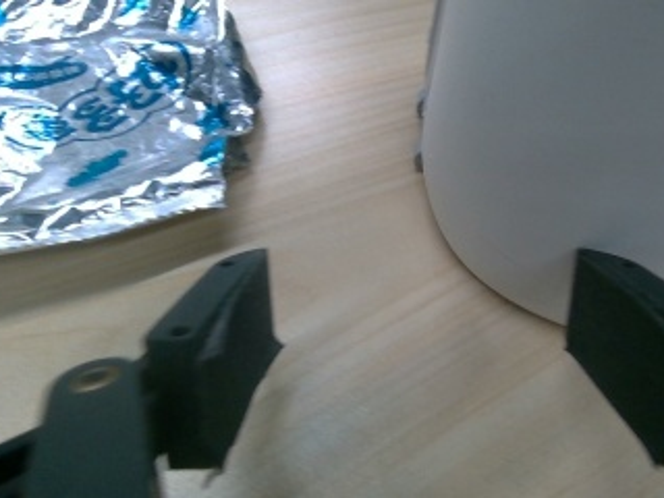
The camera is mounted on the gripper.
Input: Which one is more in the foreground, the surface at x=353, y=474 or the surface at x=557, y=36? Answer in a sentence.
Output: That's the surface at x=557, y=36.
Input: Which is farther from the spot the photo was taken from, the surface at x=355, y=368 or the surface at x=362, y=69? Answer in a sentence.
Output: The surface at x=362, y=69 is the more distant one.
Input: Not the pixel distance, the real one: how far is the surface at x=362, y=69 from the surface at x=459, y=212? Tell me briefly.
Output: Best guess: 10.8 cm.
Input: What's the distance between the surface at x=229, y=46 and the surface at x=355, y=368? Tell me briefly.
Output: Approximately 12.9 cm.
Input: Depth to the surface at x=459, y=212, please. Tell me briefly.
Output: Approximately 11.3 cm.
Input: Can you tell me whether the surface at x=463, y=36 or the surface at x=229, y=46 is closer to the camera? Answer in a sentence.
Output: The closer one is the surface at x=463, y=36.
